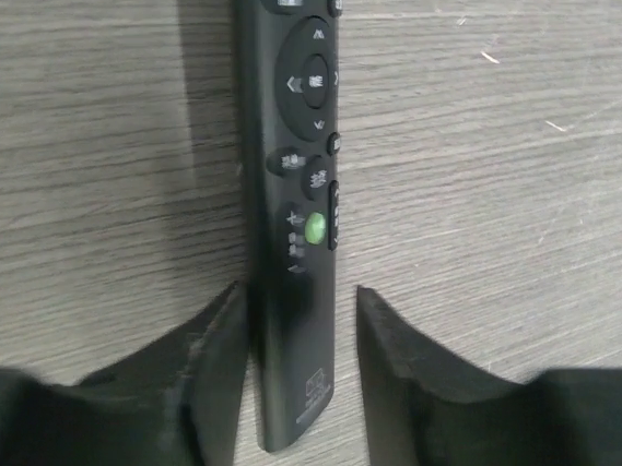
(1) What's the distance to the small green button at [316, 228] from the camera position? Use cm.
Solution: 13.3 centimetres
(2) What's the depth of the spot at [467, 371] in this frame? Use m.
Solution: 0.080 metres
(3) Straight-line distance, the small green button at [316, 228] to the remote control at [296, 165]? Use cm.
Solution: 2.0 centimetres
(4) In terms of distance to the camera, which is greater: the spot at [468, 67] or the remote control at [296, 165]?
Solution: the spot at [468, 67]
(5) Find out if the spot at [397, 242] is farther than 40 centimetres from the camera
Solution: no
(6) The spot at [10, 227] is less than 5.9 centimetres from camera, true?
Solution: no
